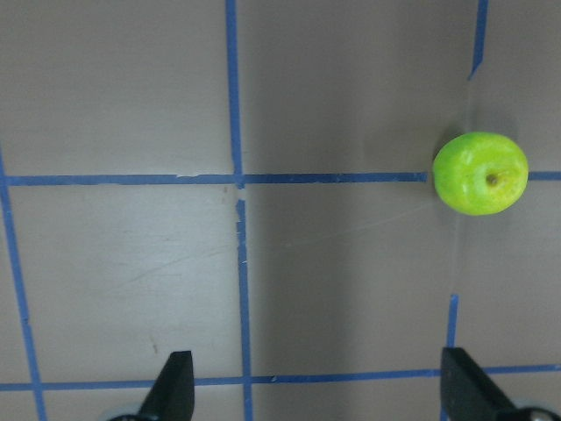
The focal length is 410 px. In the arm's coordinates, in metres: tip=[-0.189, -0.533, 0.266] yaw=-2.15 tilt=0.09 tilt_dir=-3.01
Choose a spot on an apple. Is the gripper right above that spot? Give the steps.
Apple: at (479, 168)
Spot straight below the gripper: (281, 219)
Gap right in the image ≈ 0.178 m
Gap up in the image ≈ 0.054 m
Image right, in the arm's axes = (cos(yaw), sin(yaw)) = (cos(-2.15), sin(-2.15)) = (-0.547, -0.837)
Image up, in the arm's axes = (-sin(yaw), cos(yaw)) = (0.837, -0.547)
Move = gap right × image right + gap up × image up = 0.178 × (-0.547, -0.837) + 0.054 × (0.837, -0.547) = (-0.052, -0.179) m
New position = tip + move = (-0.189, -0.533) + (-0.052, -0.179) = (-0.241, -0.712) m
Distance to move = √((-0.052)² + (-0.179)²) = 0.186 m
Lined up (within 0.02 m)? 0.186 ≥ 0.02, so no
